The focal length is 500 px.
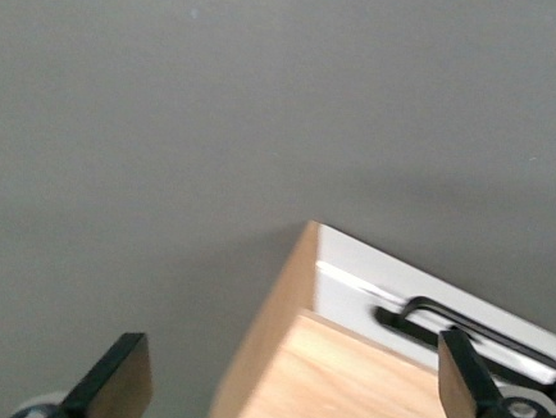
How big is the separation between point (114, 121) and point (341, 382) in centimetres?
36.5

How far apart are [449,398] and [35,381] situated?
2.176ft

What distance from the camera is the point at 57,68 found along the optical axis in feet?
1.785

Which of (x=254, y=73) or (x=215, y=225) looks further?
(x=215, y=225)

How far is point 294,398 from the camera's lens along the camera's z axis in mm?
393

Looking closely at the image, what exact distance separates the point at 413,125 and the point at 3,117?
44.9 cm

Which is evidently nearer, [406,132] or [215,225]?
[406,132]

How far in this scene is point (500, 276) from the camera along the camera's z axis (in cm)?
56.7

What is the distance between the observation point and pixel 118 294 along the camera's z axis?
0.623 meters

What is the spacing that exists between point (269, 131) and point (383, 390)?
0.289m

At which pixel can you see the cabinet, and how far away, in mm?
(336,416), 395 mm

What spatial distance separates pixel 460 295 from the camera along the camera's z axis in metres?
0.547

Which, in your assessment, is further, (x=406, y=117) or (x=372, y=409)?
(x=406, y=117)

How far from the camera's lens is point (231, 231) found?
22.96 inches

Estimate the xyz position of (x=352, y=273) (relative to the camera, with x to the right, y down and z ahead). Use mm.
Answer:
(71, 60, 467)

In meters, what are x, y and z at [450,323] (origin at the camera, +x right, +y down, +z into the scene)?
(0.148, 0.098, 0.419)

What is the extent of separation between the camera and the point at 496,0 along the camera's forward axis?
475 mm

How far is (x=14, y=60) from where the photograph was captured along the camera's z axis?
0.546 metres
